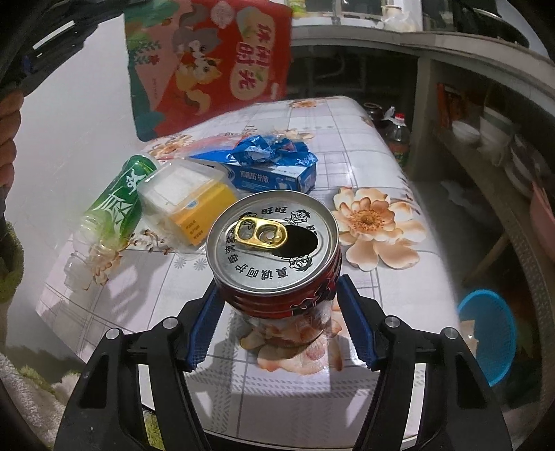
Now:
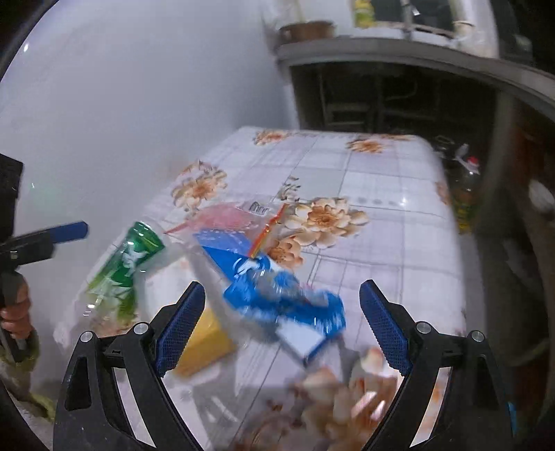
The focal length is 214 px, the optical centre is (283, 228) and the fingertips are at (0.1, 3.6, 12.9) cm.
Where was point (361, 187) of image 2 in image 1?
[304, 123]
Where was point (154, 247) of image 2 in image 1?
[151, 171]
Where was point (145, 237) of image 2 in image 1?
[144, 163]
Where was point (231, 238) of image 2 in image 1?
[220, 148]
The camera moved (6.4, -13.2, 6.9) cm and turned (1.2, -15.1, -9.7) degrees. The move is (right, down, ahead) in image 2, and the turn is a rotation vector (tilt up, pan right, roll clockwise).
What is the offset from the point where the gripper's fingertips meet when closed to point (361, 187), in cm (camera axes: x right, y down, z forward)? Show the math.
Same point in image 1: (304, 123)
Lens distortion: too large to triangulate
Depth by eye: about 32.1 cm
Right of the camera: about 12.5 cm
Down from the camera: about -6.4 cm
From the fingertips = (right, down, depth) - fingertips = (12.5, -6.4, 32.1) - (0.1, 3.6, 12.9) = (12.4, -10.0, 19.2) cm
Between the fingers? no
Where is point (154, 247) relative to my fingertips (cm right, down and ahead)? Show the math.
Same point in image 1: (151, 171)
Lens distortion: too large to triangulate
Depth by eye: about 24.4 cm
Right of the camera: about -16.9 cm
Down from the camera: about 2.5 cm
From the fingertips = (right, down, depth) - fingertips = (-16.9, 2.5, 24.4) - (0.1, 3.6, 12.9) = (-17.0, -1.1, 11.5) cm
Between the fingers? no
